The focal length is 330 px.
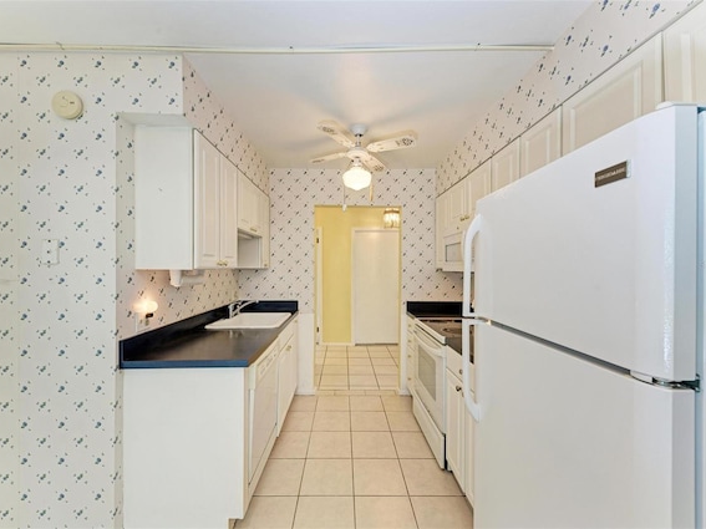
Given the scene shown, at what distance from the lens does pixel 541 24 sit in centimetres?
146

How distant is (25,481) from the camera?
1.54 metres

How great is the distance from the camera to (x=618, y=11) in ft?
4.00

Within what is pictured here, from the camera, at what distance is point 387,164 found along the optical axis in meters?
3.45

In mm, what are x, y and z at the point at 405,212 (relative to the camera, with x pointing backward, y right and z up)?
(-3600, 556, 566)

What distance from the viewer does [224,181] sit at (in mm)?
2183

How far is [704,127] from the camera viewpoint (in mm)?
540

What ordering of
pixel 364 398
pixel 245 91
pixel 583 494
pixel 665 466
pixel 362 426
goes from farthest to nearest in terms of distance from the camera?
pixel 364 398
pixel 362 426
pixel 245 91
pixel 583 494
pixel 665 466

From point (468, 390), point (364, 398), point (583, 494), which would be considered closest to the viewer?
point (583, 494)

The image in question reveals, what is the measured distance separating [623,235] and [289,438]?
8.67 feet

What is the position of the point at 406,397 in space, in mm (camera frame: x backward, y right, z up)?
(-3466, 548, -1383)

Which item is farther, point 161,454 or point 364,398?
point 364,398

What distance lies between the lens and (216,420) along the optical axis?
1.65m

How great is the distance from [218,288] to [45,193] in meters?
1.54

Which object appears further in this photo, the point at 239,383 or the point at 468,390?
the point at 239,383

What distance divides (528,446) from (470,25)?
1.63 meters

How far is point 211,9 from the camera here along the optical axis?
4.44ft

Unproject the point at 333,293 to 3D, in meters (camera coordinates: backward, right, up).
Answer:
(-5.66, -0.35, -0.49)

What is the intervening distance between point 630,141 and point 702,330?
330 millimetres

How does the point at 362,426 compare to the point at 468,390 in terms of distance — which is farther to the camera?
the point at 362,426

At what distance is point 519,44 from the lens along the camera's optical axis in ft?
5.19

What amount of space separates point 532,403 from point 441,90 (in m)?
1.84

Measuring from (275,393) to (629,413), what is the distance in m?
2.16
